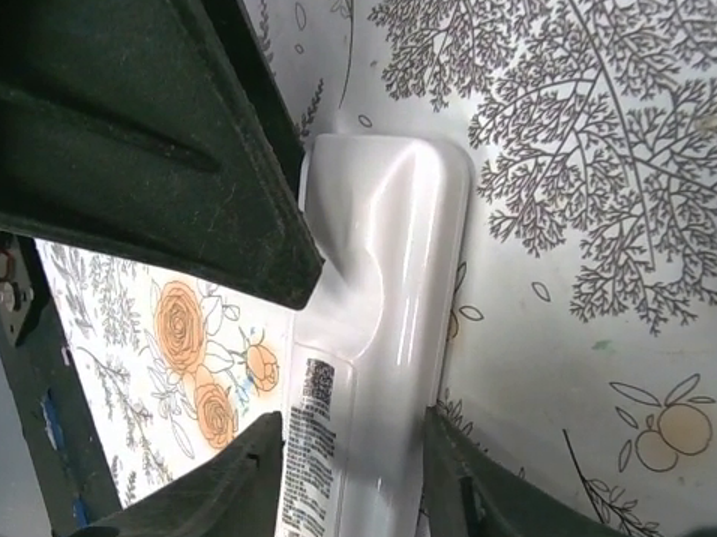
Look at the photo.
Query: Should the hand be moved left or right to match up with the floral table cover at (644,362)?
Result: Right.
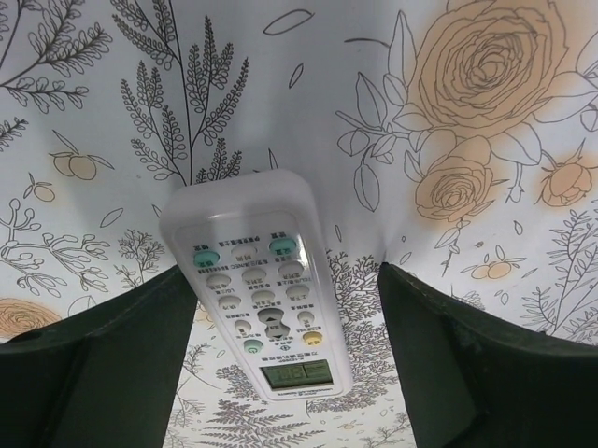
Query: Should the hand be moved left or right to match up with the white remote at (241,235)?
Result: Left.
